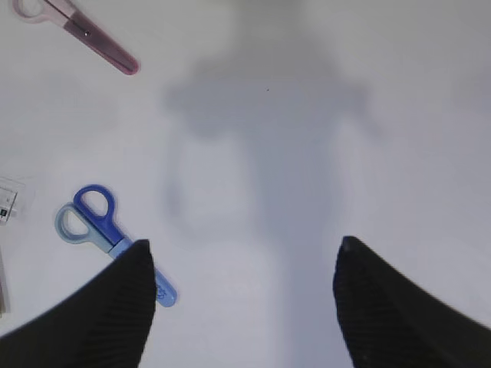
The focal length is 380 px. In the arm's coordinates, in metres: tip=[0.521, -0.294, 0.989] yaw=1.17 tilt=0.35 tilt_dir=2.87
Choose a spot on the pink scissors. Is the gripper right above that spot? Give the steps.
Pink scissors: pixel (60, 11)
Spot straight below the gripper: (250, 181)
Gap right in the image ≈ -0.160 m
Gap up in the image ≈ 0.142 m
Image right, in the arm's axes = (cos(yaw), sin(yaw)) = (cos(1.17), sin(1.17)) = (0.390, 0.921)
Image up, in the arm's axes = (-sin(yaw), cos(yaw)) = (-0.921, 0.390)
Move = gap right × image right + gap up × image up = -0.160 × (0.390, 0.921) + 0.142 × (-0.921, 0.390) = (-0.193, -0.092) m
Target = tip + move = (0.521, -0.294) + (-0.193, -0.092) = (0.328, -0.386) m
Length of the move = √((-0.193)² + (-0.092)²) = 0.214 m
Lined up (within 0.02 m)? 0.214 ≥ 0.02, so no
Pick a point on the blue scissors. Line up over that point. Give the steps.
Blue scissors: pixel (104, 234)
Spot straight below the gripper: (250, 181)
Gap right in the image ≈ -0.121 m
Gap up in the image ≈ -0.043 m
Image right, in the arm's axes = (cos(yaw), sin(yaw)) = (cos(1.17), sin(1.17)) = (0.390, 0.921)
Image up, in the arm's axes = (-sin(yaw), cos(yaw)) = (-0.921, 0.390)
Move = gap right × image right + gap up × image up = -0.121 × (0.390, 0.921) + (-0.043) × (-0.921, 0.390) = (-0.008, -0.128) m
Target = tip + move = (0.521, -0.294) + (-0.008, -0.128) = (0.513, -0.422) m
Length of the move = √((-0.008)² + (-0.128)²) = 0.128 m
Lined up before the move (within 0.02 m)? 0.128 ≥ 0.02, so no
